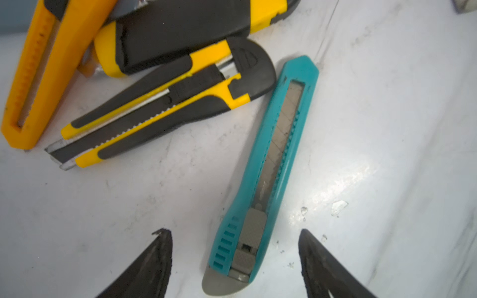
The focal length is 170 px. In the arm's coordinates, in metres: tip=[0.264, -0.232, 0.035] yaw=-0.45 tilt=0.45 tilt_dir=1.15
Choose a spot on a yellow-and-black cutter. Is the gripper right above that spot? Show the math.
Yellow-and-black cutter: at (160, 103)
Going straight down, the gripper lands at: (236, 230)
Error right in the picture ≈ -0.048 m
Error up in the picture ≈ 0.074 m
Picture right, in the arm's axes = (cos(yaw), sin(yaw)) = (cos(-0.45), sin(-0.45)) = (0.900, -0.435)
Picture up, in the arm's axes = (-sin(yaw), cos(yaw)) = (0.435, 0.900)
Move = error right · picture right + error up · picture up = -0.048 · (0.900, -0.435) + 0.074 · (0.435, 0.900) = (-0.011, 0.087) m
New position = tip + move = (0.264, -0.232) + (-0.011, 0.087) = (0.253, -0.145) m
Distance to move = √((-0.011)² + 0.087²) = 0.088 m
Lined up (within 0.02 m)? 0.088 ≥ 0.02, so no
